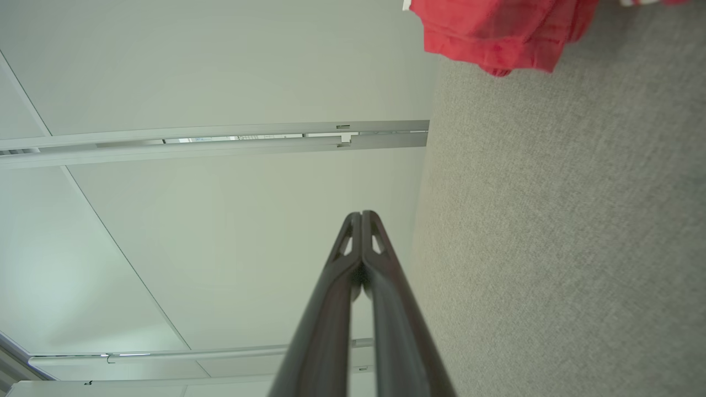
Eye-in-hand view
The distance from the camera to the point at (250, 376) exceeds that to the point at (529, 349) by one hundred thirteen centimetres.
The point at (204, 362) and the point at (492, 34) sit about one hundred fifty-four centimetres from each other.
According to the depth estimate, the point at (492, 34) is eleven centimetres from the camera.
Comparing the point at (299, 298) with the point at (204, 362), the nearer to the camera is the point at (299, 298).
